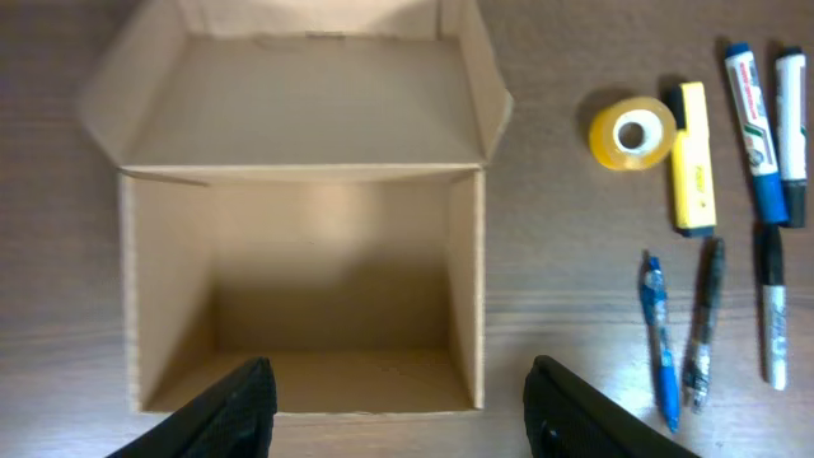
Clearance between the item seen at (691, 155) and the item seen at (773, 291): 1.8 inches
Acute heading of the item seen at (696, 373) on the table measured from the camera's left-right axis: 85 deg
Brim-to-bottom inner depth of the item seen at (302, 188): 3.8 inches
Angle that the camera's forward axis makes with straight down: 4 deg
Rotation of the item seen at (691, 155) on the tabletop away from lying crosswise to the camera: 84 deg
